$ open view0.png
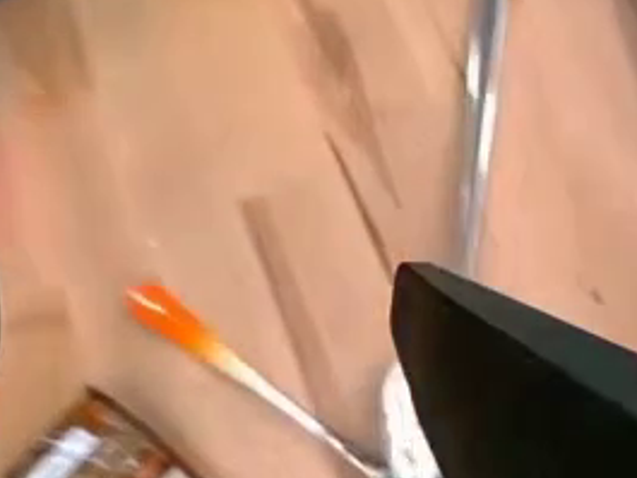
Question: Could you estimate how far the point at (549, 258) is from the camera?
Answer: 30.1 centimetres

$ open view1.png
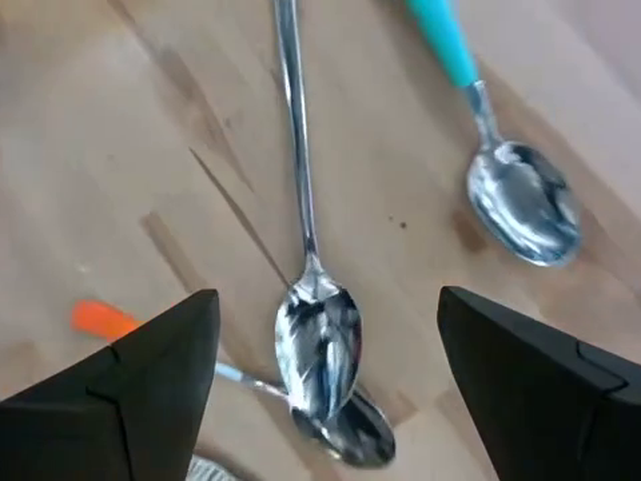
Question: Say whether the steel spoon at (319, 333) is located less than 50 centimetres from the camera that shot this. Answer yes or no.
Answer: yes

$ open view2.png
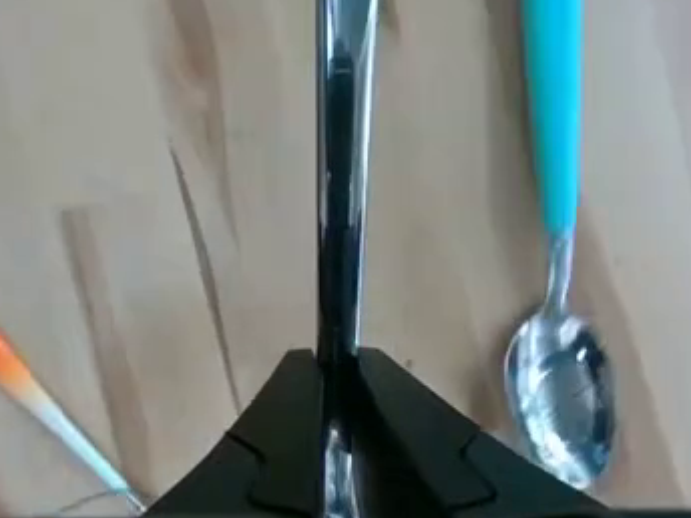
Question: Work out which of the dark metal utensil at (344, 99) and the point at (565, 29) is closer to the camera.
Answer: the dark metal utensil at (344, 99)

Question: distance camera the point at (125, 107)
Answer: 22.1 centimetres

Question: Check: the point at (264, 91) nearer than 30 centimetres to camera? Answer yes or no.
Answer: yes

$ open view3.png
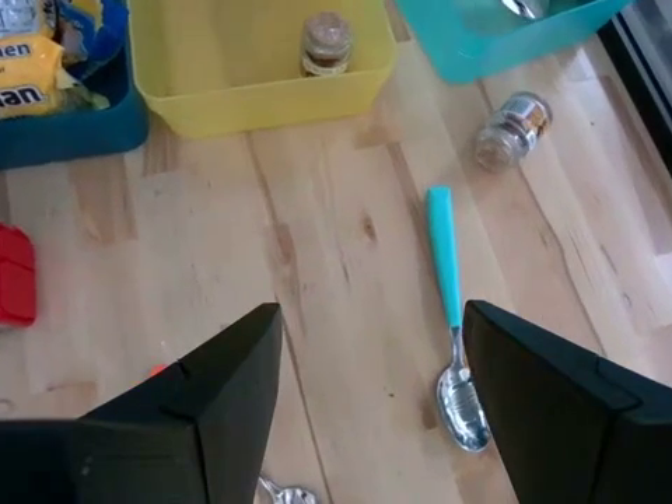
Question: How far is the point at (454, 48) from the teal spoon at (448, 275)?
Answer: 18.1 centimetres

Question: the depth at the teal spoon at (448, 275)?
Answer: 34.3 centimetres

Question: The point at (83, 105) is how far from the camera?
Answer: 33.3 centimetres

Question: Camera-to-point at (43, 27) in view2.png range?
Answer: 21.8 centimetres

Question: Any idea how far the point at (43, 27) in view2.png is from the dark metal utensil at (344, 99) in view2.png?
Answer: 17.2 centimetres

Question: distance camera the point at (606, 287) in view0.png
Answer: 29.6 centimetres

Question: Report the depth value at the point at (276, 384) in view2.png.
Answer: 9.2 centimetres

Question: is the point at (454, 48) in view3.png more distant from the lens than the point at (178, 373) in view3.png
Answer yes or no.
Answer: yes

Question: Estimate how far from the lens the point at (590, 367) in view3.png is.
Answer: 7.3 centimetres

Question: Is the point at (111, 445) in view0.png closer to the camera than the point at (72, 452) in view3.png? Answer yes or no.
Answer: no

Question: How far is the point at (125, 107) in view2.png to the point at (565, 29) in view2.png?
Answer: 15.0 centimetres

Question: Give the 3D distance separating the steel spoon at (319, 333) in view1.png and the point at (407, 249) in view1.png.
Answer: 5.7 centimetres

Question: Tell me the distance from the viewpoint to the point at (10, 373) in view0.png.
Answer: 33.2 centimetres

